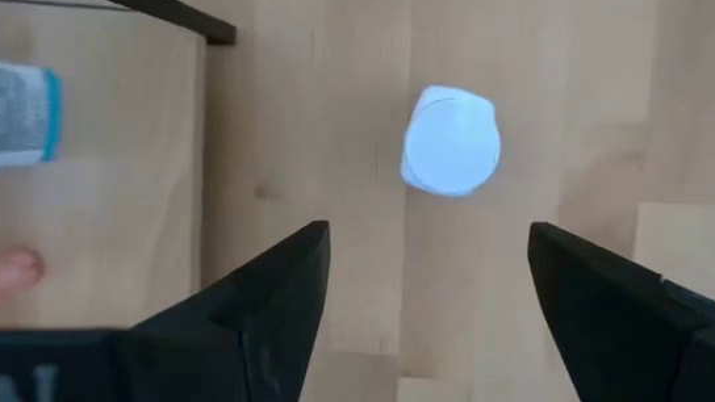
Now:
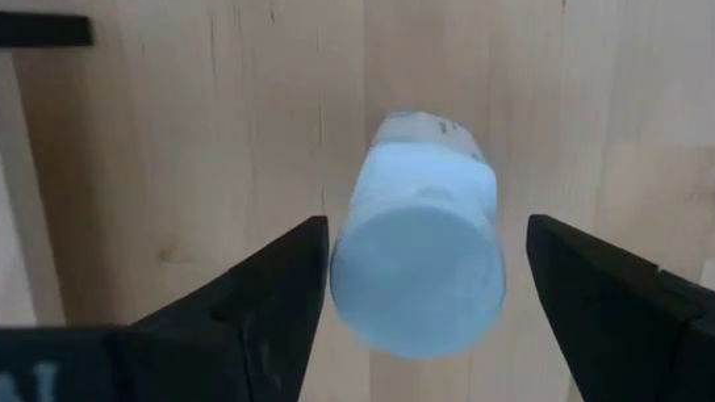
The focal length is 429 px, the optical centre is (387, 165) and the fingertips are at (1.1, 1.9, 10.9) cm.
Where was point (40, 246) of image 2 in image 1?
[199, 173]
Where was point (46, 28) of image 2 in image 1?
[220, 29]
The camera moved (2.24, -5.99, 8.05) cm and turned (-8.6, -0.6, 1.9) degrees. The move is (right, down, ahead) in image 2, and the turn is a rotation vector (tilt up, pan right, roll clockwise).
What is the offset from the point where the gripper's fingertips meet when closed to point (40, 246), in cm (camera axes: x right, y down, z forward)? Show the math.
Same point in image 1: (199, 173)
Lens distortion: small
Without the rotation = (199, 173) rotated by (8.6, 0.6, -1.9) degrees = (202, 115)
Parallax in x = 202 - 40 = 162 px
Pixels from centre = 202 - 387 = -185 px
Depth = (focal length * move right - pixels from centre * move ahead) / parallax = (429 * 2.24 - (-185) * 8.05) / 162 = (960.96 - (-1489.25)) / 162 = 2450.21 / 162 = 15.1 cm
Right of the camera: about -12.4 cm
Down from the camera: about 2.9 cm
From the fingertips = (right, down, depth) - fingertips = (-12.4, 2.9, 15.1) - (1.1, 1.9, 10.9) = (-13.5, 1.0, 4.2) cm
Would the fingertips close on that exact spot? no
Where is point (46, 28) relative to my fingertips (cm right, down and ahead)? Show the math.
Same point in image 1: (220, 29)
Lens distortion: small
Without the rotation = (220, 29) rotated by (8.6, 0.6, -1.9) degrees = (209, -39)
Parallax in x = 209 - 46 = 163 px
Pixels from centre = 209 - 387 = -178 px
Depth = (focal length * move right - pixels from centre * move ahead) / parallax = (429 * 2.24 - (-178) * 8.05) / 163 = (960.96 - (-1432.9)) / 163 = 2393.86 / 163 = 14.7 cm
Right of the camera: about -11.9 cm
Down from the camera: about -4.8 cm
From the fingertips = (right, down, depth) - fingertips = (-11.9, -4.8, 14.7) - (1.1, 1.9, 10.9) = (-13.0, -6.7, 3.8) cm
Would the fingertips close on that exact spot? no
